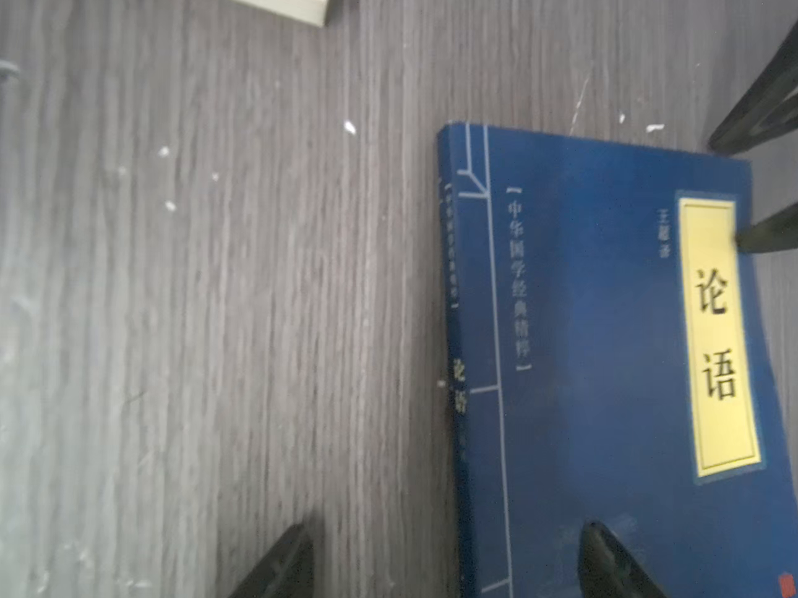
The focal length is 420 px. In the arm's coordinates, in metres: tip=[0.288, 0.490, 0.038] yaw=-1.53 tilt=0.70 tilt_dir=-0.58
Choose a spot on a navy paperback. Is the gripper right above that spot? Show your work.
Navy paperback: pixel (607, 349)
Spot straight below the gripper: (412, 514)
Error right in the image: about 0.058 m
Error up in the image: about 0.041 m
Image right, in the arm's axes = (cos(yaw), sin(yaw)) = (cos(-1.53), sin(-1.53)) = (0.041, -0.999)
Image up, in the arm's axes = (-sin(yaw), cos(yaw)) = (0.999, 0.041)
Move = error right * image right + error up * image up = 0.058 * (0.041, -0.999) + 0.041 * (0.999, 0.041) = (0.043, -0.056) m
Goal = tip + move = (0.288, 0.490) + (0.043, -0.056) = (0.331, 0.434) m
Distance to move = sqrt(0.043^2 + (-0.056)^2) = 0.071 m
Lined up (within 0.02 m)? 0.071 >= 0.02, so no
